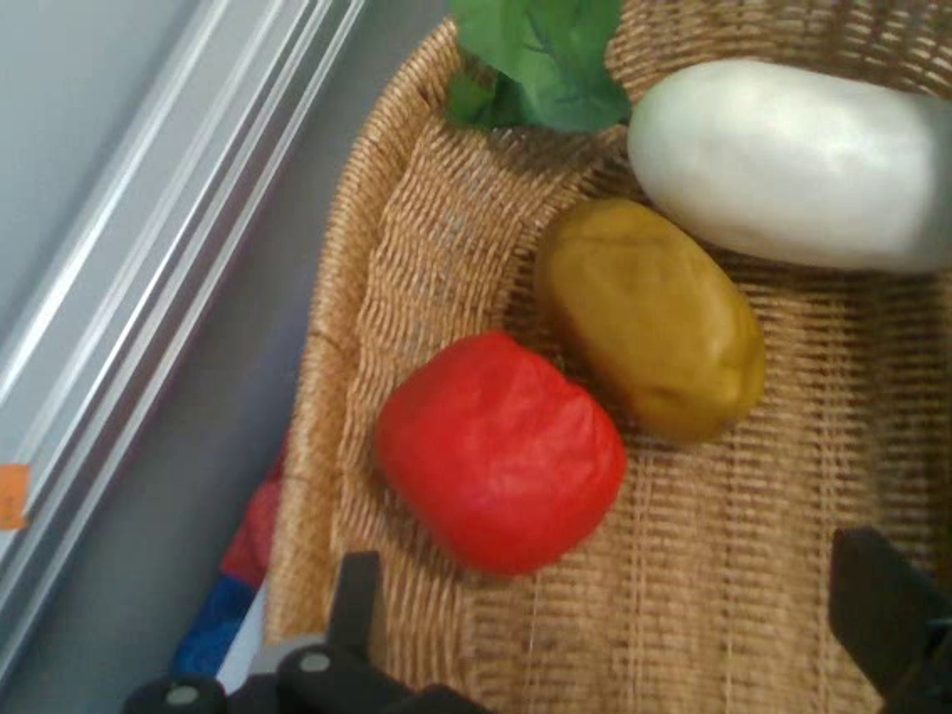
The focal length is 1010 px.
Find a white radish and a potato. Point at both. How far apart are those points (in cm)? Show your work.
White radish: at (793, 163), depth ≈ 31.2 cm
Potato: at (650, 318), depth ≈ 30.7 cm
Difference across the image ≈ 6.5 cm
Depth difference = 31.2 - 30.7 = 0.5 cm
Straight-line distance = √(difference across the image² + depth difference²) = √(6.5² + 0.5²) = 6.5 cm
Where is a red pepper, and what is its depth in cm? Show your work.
Location: (499, 451)
Opposite edges: (424, 365), (578, 543)
Size in the image = √((578 - 424)² + (543 - 365)²) = 235 px
Real size ≈ 7.2 cm
Distance from the camera = focal length × real size / size in the image = 1010 × 7.2 / 235 = 30.9 cm
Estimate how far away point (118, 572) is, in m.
0.526
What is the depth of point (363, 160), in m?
0.332
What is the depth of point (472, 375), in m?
0.307
